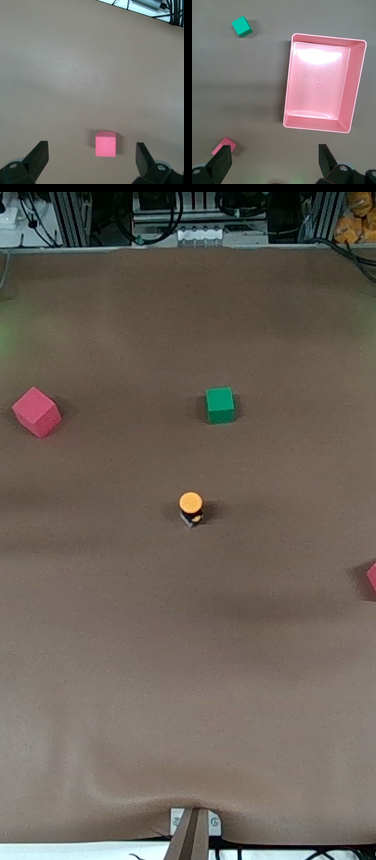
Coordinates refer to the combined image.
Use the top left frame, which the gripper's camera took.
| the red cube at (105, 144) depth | 43.8 centimetres |
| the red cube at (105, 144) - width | 6.2 centimetres |
